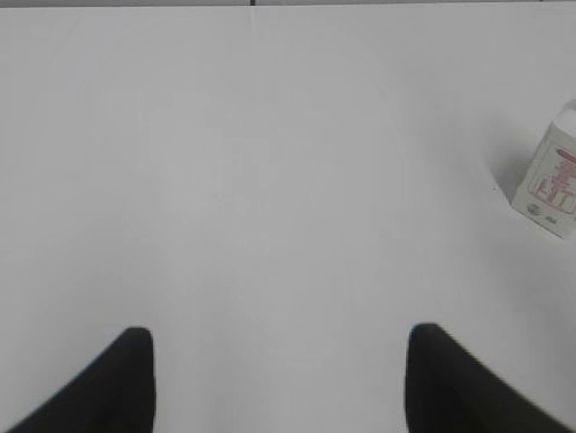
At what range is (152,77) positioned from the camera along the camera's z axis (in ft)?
1.898

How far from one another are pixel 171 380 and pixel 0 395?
4.11 inches

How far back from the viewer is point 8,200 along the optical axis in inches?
17.93

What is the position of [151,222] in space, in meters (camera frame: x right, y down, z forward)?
(-0.109, 0.005, 0.447)

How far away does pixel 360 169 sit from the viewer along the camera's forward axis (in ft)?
1.640

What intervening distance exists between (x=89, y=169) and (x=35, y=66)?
0.179m

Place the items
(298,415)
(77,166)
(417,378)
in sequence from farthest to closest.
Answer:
1. (77,166)
2. (298,415)
3. (417,378)

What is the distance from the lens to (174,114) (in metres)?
0.540

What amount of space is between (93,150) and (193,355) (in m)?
0.226

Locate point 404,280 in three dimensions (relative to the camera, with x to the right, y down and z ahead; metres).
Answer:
(0.085, 0.047, 0.422)

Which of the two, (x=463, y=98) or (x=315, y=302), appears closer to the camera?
(x=315, y=302)

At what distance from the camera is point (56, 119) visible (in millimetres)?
526

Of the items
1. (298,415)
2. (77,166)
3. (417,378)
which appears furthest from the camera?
(77,166)

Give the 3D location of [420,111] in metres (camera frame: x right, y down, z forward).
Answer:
(0.130, -0.104, 0.561)

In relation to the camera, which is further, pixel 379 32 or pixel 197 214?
pixel 379 32

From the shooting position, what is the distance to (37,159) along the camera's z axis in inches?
19.24

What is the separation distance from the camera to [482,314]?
40.6 cm

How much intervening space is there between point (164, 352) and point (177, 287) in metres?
0.052

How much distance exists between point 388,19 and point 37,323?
51.7 cm

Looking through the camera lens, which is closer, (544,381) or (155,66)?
(544,381)

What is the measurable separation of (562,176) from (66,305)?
1.205 feet

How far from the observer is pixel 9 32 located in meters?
0.624

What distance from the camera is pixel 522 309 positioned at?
1.345 ft
